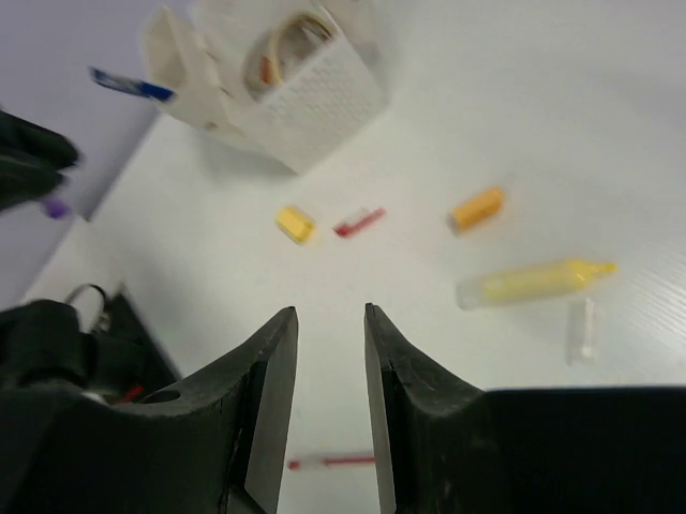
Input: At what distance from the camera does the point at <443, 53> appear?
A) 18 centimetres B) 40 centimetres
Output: B
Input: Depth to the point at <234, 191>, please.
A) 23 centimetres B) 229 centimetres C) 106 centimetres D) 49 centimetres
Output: D
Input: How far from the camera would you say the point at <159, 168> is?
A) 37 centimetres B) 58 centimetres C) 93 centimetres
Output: B
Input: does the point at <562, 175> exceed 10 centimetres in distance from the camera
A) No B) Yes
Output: B
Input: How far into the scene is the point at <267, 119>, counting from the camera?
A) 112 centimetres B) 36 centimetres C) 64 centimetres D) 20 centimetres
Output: B
